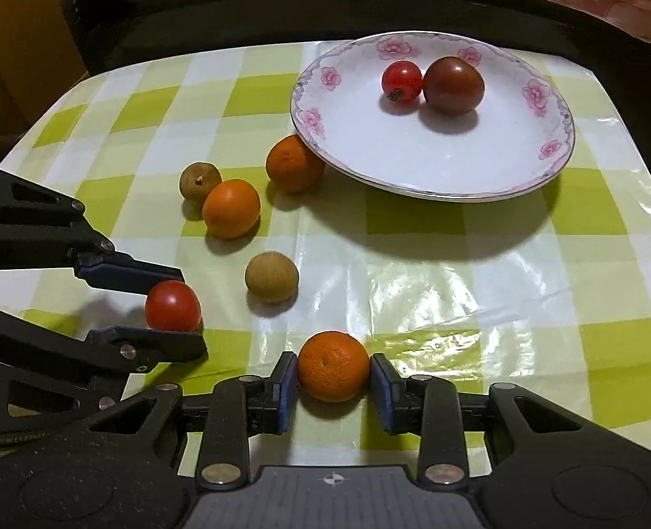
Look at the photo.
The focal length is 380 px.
Quick one: depth of the spot at pixel (565,289)?
=> approximately 17.3 centimeters
Depth to the spot at pixel (357,422), please.
=> approximately 15.6 centimeters
Say the depth of the spot at pixel (86,101).
=> approximately 31.7 centimeters
